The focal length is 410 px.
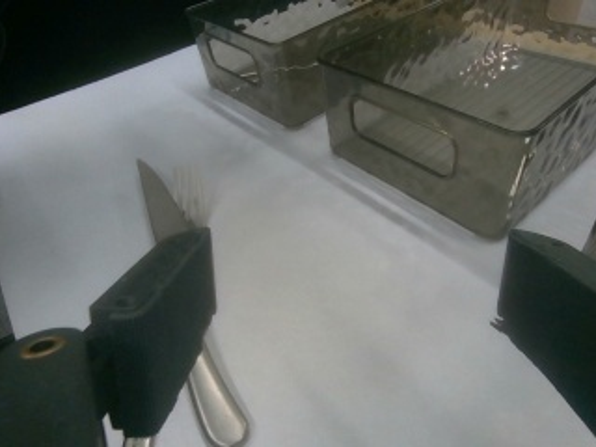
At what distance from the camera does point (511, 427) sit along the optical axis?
166 millimetres

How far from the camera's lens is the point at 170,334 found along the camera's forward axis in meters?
0.076

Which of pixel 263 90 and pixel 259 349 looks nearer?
pixel 259 349

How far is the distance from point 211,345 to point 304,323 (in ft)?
0.167

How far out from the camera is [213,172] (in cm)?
33.1

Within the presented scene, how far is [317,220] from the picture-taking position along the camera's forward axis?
0.273m

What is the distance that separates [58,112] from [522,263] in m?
0.489

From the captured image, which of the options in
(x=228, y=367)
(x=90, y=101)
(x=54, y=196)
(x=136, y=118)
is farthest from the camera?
(x=90, y=101)

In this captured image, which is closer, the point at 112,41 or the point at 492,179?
the point at 492,179

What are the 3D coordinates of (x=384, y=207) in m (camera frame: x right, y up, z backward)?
(0.059, 0.011, -0.272)

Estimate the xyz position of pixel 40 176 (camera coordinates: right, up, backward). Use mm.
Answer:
(-225, 41, -363)

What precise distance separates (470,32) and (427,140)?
5.68 inches

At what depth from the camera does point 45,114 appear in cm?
44.8

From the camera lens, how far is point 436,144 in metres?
0.302

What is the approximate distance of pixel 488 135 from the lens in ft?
0.635

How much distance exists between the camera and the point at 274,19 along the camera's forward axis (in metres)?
0.458

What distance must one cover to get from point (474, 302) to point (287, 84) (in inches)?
8.64
